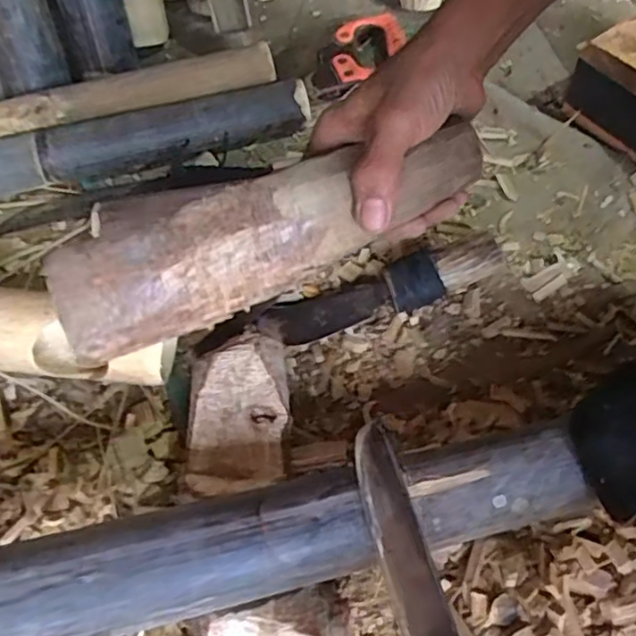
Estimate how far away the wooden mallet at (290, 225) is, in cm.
35.4
